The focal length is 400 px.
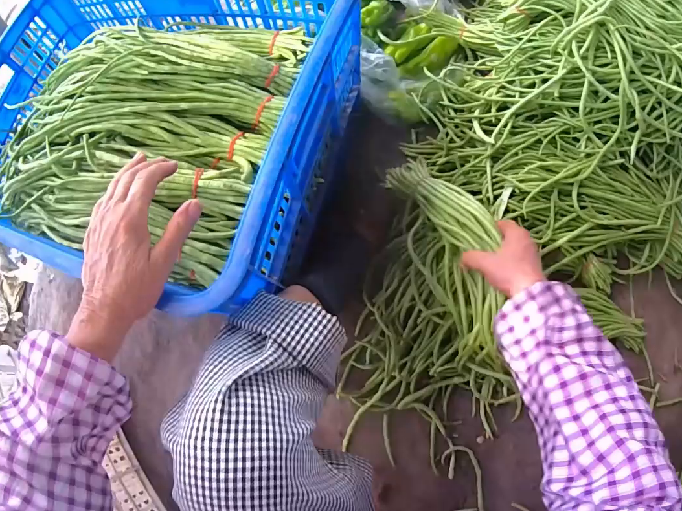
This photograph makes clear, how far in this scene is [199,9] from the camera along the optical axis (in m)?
0.482

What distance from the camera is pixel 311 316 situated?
1.079 feet

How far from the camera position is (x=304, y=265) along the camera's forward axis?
524mm

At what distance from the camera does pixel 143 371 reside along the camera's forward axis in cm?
59.3

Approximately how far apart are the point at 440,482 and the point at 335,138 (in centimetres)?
54.8

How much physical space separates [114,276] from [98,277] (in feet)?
0.057

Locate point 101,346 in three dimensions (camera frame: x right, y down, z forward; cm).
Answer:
(-18.2, 6.2, 25.4)

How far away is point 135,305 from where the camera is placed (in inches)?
10.36

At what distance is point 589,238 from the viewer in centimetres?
53.6

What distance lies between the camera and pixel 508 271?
1.264 ft

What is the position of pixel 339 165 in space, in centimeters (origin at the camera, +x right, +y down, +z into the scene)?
(-0.3, -13.0, 56.5)

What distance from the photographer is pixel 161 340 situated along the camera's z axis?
24.14 inches

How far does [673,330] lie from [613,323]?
225 millimetres

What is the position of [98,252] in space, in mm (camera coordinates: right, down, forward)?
(-184, -7, 261)

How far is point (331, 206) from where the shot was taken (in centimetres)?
56.2
